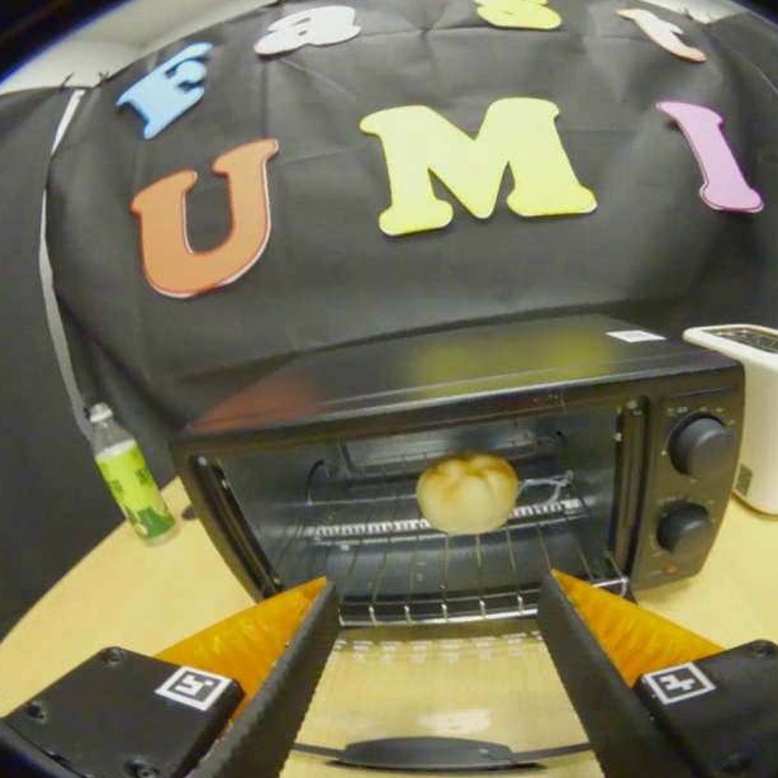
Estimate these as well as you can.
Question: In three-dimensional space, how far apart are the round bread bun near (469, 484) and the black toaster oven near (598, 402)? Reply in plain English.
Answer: About 11.0 centimeters.

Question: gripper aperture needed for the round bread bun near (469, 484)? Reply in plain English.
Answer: Looks like 6.4 centimeters.

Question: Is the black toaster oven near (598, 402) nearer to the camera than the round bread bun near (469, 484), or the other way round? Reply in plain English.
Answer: The black toaster oven is nearer.

